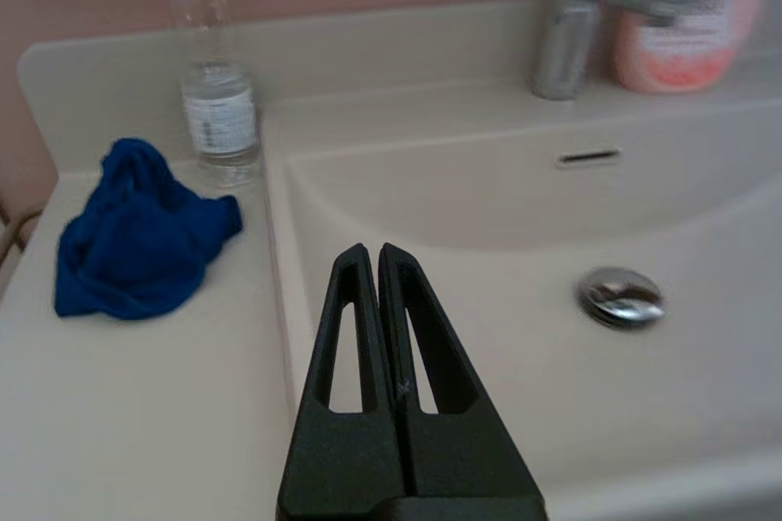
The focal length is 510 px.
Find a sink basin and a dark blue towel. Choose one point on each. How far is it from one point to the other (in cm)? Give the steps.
Sink basin: at (662, 418), depth ≈ 37.0 cm
Dark blue towel: at (145, 237), depth ≈ 36.6 cm
Offset across the image ≈ 40.3 cm
Depth offset = 37.0 - 36.6 = 0.4 cm
Distance = √(offset across the image² + depth offset²) = √(40.3² + 0.4²) = 40.3 cm
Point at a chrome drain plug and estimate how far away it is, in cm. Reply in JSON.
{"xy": [621, 298], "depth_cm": 44.6}
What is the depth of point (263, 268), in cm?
41.1
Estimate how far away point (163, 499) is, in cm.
27.6
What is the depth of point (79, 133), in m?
0.505
